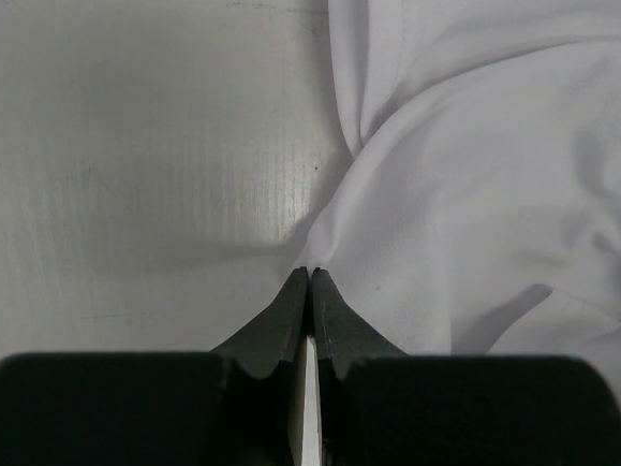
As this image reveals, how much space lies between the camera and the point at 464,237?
0.17 meters

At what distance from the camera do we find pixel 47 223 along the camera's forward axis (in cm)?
14.1

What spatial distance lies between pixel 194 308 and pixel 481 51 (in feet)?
0.47

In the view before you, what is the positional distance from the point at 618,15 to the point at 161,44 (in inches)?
6.83

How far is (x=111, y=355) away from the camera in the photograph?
3.4 centimetres

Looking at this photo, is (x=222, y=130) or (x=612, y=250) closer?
(x=222, y=130)

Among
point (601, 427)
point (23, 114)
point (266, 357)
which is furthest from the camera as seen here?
point (23, 114)

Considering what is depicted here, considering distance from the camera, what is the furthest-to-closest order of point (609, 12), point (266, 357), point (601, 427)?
point (609, 12) > point (266, 357) > point (601, 427)

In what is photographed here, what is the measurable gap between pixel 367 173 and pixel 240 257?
0.06 metres

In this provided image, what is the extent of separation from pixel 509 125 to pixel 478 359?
151 mm

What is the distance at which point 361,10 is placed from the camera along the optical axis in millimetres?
142

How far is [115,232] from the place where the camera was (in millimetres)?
146

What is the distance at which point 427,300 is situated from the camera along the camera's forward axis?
16.1 cm

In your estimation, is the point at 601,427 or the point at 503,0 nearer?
the point at 601,427

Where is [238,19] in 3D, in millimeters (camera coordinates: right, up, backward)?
(-26, 75, -148)

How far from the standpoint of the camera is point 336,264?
0.15 metres

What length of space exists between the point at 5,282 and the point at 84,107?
2.52 inches

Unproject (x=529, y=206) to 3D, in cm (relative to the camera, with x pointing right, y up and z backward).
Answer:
(8.9, 1.1, -16.9)

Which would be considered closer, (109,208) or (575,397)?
(575,397)

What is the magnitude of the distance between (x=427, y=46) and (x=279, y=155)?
0.222ft

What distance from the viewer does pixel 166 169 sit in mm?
148

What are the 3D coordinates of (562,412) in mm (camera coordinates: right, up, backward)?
(18, -13, -30)

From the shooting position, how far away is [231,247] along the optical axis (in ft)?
0.51
